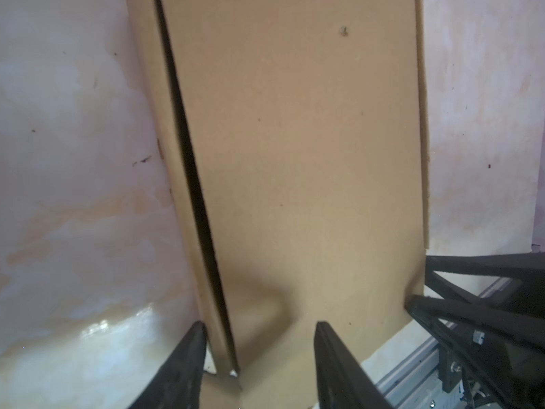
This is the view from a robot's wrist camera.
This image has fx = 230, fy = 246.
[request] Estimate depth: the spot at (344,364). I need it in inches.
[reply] 2.8 in
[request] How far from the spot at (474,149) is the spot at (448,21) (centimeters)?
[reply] 15.1 cm
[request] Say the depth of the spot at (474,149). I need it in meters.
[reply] 0.315 m
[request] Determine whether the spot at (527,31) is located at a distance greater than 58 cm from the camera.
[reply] no
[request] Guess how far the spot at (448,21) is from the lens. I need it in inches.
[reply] 9.9 in
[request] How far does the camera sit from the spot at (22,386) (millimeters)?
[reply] 97 mm
